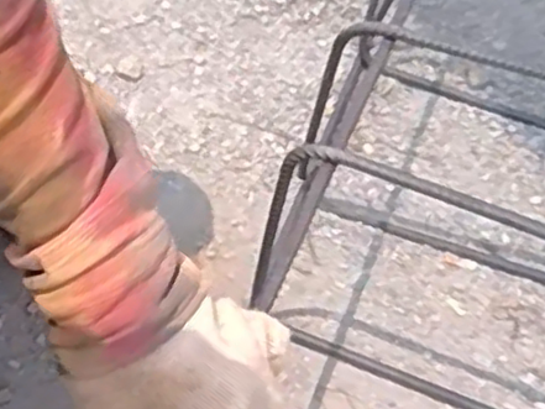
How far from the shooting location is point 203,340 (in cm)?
38.2

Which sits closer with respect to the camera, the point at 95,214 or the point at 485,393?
the point at 95,214

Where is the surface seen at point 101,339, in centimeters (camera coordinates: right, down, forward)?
(-8.1, 6.4, 37.0)

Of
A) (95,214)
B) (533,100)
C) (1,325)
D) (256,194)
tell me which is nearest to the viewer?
(95,214)

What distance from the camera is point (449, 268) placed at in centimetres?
80.6

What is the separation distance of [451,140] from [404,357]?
0.942 ft

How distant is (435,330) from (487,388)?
0.233 ft

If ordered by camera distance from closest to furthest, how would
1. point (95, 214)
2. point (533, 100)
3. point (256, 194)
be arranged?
point (95, 214), point (256, 194), point (533, 100)

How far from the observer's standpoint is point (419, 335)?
0.756m

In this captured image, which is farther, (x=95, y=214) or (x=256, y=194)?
(x=256, y=194)

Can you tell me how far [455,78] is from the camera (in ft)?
3.179

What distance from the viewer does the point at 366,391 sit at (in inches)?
28.07

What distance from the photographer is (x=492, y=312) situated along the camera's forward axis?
786 millimetres

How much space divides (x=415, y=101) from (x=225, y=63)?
0.733 ft

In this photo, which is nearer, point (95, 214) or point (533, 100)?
point (95, 214)

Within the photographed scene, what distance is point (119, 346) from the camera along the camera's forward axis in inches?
14.55

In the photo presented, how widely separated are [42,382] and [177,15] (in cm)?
49.2

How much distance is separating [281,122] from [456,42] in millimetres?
257

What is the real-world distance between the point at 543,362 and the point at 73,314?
1.748 ft

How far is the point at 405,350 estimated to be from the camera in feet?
2.440

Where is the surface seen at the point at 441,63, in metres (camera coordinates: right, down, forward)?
(0.197, -0.164, 0.972)

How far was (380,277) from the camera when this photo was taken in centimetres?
79.0

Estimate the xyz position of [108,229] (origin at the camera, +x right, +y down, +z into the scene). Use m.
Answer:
(-0.075, 0.011, 0.360)
